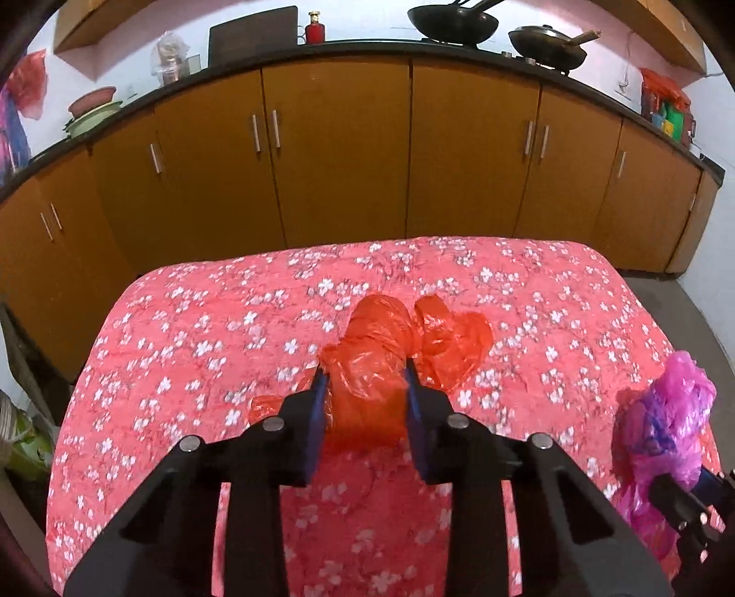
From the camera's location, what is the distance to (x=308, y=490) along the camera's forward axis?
109mm

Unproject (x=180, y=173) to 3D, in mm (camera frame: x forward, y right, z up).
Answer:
(678, -581, 389)

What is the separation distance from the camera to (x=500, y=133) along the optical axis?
2.047 ft

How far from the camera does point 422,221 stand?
82.8 centimetres

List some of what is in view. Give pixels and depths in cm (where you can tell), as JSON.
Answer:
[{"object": "red bottle", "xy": [315, 30]}, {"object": "dark counter", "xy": [359, 46]}, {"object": "crumpled orange-red plastic bag", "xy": [391, 362], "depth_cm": 10.7}]

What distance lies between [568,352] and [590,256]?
0.163m

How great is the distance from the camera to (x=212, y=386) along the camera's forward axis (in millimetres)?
148

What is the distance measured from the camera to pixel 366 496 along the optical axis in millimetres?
108

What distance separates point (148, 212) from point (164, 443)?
0.996 meters

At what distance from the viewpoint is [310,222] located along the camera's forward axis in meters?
0.822

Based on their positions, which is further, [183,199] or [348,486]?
[183,199]

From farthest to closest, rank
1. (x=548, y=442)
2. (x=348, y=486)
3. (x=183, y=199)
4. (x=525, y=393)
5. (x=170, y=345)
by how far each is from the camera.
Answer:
(x=183, y=199)
(x=170, y=345)
(x=525, y=393)
(x=348, y=486)
(x=548, y=442)

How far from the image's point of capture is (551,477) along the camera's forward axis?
4.9cm

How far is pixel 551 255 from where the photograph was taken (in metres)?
0.239

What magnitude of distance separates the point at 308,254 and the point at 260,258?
4.4 cm

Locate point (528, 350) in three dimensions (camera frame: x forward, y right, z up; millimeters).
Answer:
(164, 107, -34)

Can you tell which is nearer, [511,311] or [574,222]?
[511,311]

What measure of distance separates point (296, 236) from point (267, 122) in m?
0.370
